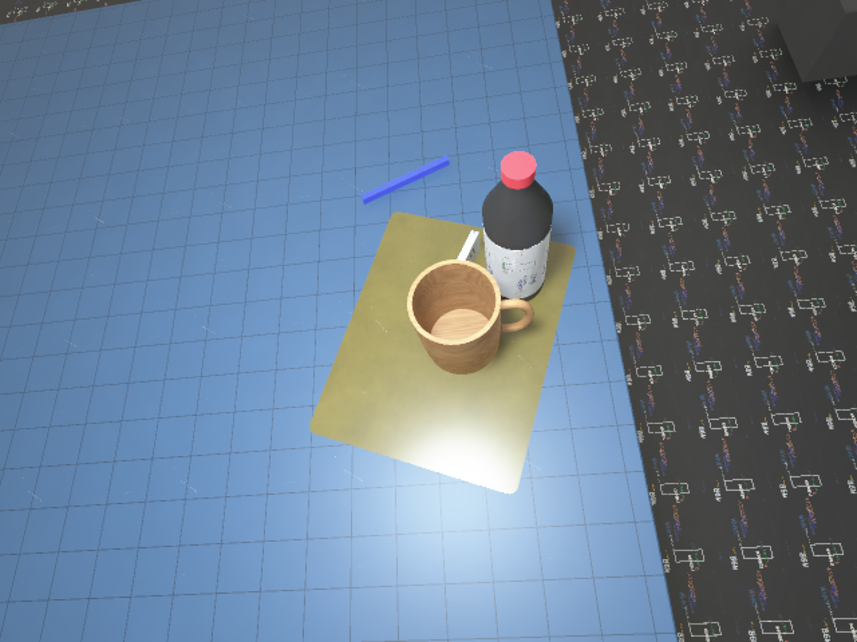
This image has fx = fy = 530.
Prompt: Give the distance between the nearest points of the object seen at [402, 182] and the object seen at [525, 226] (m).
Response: 0.164

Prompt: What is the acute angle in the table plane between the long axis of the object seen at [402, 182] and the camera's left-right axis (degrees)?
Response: 25

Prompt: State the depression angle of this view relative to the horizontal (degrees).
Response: 66

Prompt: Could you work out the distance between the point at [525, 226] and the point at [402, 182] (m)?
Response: 0.278

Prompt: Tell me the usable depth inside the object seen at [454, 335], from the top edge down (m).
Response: 0.107

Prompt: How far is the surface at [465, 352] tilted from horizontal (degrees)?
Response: 89

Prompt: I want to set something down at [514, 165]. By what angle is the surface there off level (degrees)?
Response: 0

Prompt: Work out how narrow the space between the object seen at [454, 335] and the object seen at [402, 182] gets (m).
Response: 0.195

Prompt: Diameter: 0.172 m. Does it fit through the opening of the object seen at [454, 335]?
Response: no

